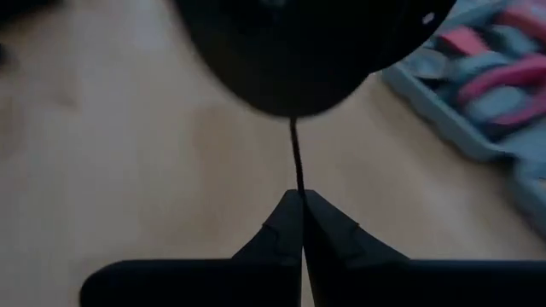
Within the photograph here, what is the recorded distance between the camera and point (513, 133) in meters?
0.18

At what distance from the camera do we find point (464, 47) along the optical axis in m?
0.23

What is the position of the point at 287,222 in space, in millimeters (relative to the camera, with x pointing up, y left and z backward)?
(-18, -3, -76)

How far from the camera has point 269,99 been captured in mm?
67

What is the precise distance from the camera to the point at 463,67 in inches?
8.41

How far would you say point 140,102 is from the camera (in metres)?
0.23

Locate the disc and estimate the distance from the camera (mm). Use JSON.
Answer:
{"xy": [281, 60], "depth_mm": 60}

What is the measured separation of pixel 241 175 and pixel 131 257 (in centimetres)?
8.2

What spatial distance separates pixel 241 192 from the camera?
0.18 meters

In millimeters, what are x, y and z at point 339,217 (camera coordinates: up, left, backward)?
(-18, -19, -80)

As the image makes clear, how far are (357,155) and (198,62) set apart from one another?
0.16m

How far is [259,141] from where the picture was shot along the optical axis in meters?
0.20

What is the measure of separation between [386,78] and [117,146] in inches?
8.52

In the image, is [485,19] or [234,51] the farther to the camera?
[485,19]

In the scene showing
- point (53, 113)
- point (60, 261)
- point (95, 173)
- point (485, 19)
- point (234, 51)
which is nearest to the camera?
point (234, 51)

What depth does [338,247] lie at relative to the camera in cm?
6.3

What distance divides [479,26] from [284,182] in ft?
0.78

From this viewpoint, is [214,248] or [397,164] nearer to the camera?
[214,248]
